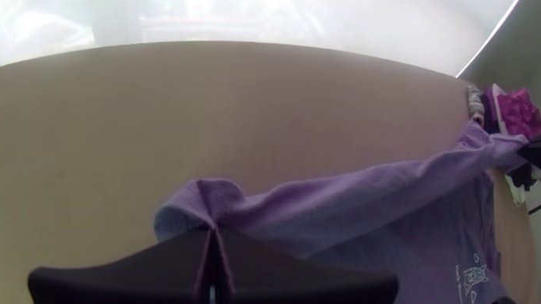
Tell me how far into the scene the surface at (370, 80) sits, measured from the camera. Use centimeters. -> 43.2 centimetres
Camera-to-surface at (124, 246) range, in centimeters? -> 20.2 centimetres
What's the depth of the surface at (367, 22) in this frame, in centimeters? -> 63.0 centimetres
